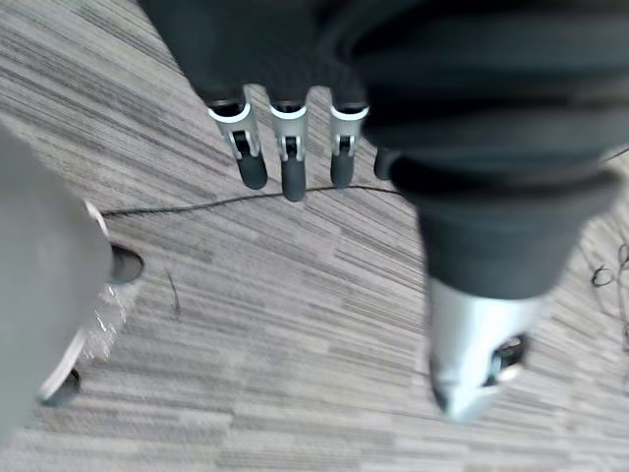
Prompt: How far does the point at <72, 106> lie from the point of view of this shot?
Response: 47.5 centimetres

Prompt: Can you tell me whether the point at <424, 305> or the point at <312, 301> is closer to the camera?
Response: The point at <312, 301>

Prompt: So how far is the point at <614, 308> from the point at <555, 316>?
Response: 67.5 centimetres

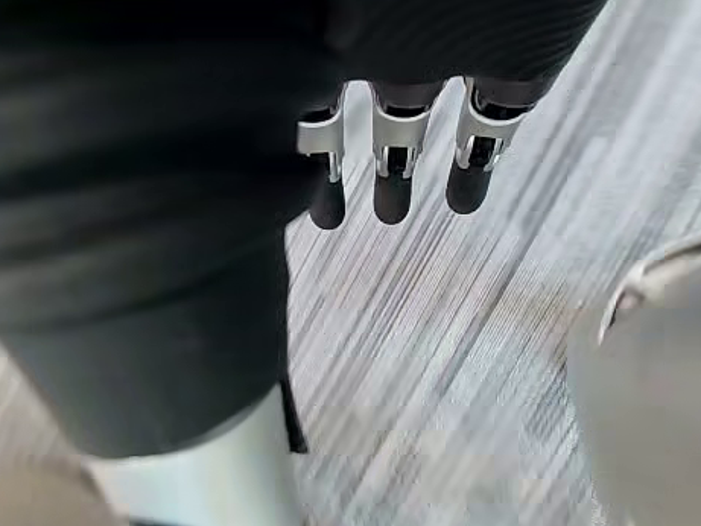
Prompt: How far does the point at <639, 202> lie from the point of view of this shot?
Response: 47.9 centimetres

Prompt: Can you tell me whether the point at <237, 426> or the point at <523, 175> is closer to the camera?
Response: The point at <237, 426>

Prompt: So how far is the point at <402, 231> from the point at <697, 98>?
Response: 34.0 centimetres

